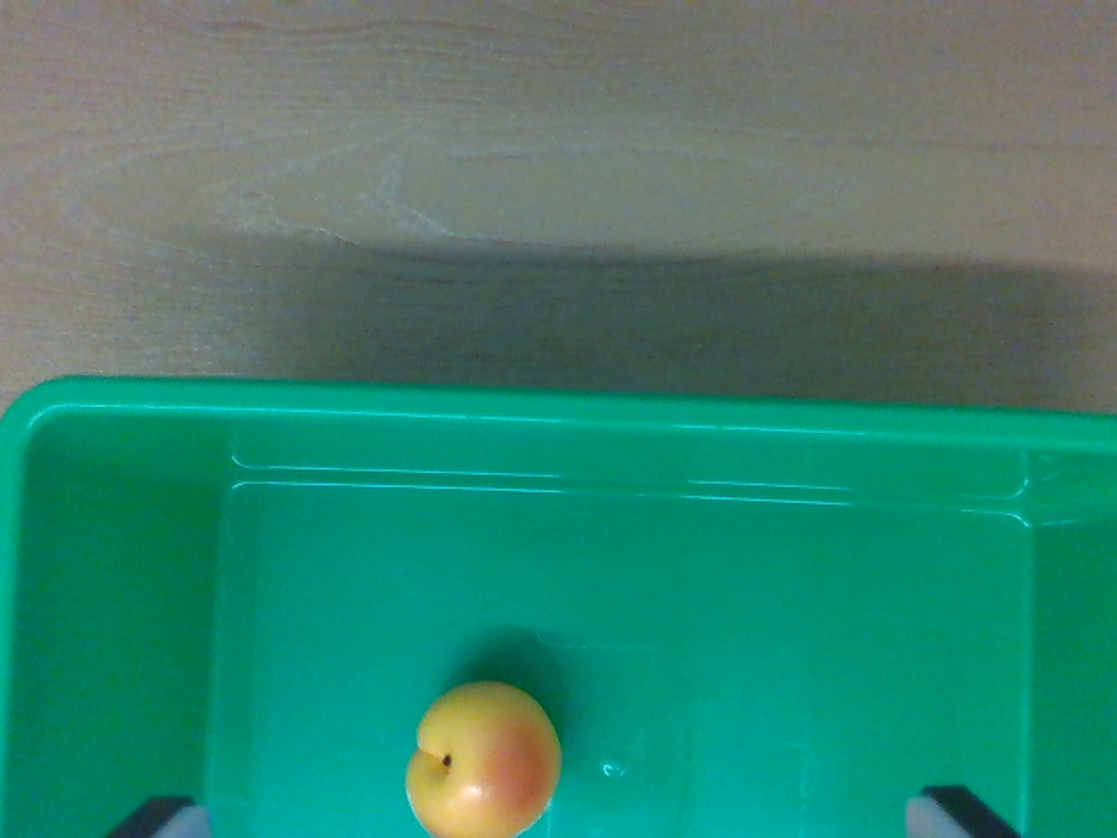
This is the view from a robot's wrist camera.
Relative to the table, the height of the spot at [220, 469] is 19mm.
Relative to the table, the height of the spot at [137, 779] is 56mm.
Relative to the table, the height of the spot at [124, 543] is 75mm.
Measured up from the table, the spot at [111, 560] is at 82mm.
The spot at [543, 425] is 129mm above the table.
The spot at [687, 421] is 132mm above the table.
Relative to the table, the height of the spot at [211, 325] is 0mm.
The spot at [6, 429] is 134mm above the table.
